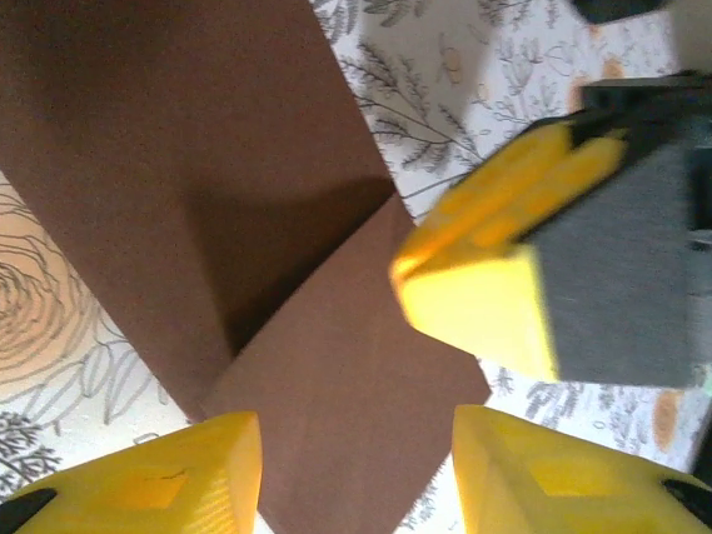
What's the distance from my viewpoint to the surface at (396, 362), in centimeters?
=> 16.3 cm
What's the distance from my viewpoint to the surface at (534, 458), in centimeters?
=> 7.2 cm
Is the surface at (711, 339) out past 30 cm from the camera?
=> No
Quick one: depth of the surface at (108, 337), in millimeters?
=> 107 mm
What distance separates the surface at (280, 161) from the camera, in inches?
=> 5.3 in
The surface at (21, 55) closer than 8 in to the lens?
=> Yes
